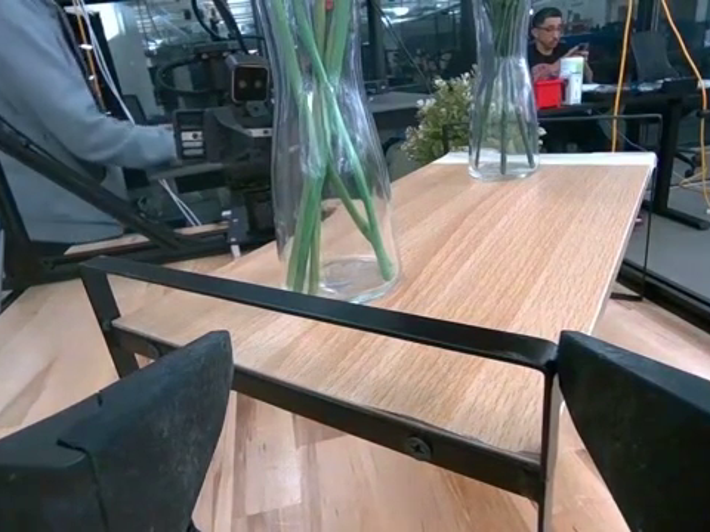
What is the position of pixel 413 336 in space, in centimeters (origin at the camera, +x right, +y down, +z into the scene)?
(1.5, 1.8, 12.6)

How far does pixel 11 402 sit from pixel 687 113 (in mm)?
3258

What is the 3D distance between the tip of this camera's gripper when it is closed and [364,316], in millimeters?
30

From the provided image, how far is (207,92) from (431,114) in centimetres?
29.3

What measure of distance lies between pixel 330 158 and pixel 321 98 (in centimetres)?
2.5

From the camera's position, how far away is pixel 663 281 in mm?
471

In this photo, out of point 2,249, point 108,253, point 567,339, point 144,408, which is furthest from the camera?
point 108,253

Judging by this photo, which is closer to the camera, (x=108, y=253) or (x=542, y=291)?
(x=542, y=291)

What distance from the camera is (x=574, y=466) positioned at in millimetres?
299

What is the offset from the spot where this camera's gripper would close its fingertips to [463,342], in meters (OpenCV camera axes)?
(0.016, 0.001, 0.010)

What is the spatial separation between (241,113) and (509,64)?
0.320 meters

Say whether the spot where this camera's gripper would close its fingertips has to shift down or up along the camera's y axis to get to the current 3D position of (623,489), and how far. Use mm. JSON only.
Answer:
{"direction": "down", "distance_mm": 21}

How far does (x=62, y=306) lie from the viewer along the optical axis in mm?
621

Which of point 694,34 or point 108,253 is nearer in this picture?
point 108,253

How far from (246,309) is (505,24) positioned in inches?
11.44

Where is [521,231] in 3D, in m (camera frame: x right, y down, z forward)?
(0.096, -0.020, 0.276)

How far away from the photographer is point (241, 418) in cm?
37.7

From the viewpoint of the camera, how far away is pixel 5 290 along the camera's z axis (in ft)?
2.235

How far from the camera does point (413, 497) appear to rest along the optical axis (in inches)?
11.48

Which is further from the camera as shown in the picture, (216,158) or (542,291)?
(216,158)

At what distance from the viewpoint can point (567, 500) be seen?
276 mm

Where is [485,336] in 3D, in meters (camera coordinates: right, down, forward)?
(0.033, 0.017, 0.119)

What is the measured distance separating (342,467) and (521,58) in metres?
0.329

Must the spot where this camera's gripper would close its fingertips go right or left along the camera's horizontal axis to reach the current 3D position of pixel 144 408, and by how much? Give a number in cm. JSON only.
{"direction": "left", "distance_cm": 4.2}

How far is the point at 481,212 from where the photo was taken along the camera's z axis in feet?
1.041

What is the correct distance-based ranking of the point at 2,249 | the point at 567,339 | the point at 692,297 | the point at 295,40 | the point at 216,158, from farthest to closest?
the point at 2,249 > the point at 216,158 > the point at 692,297 > the point at 295,40 > the point at 567,339

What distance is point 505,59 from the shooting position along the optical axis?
0.363 meters
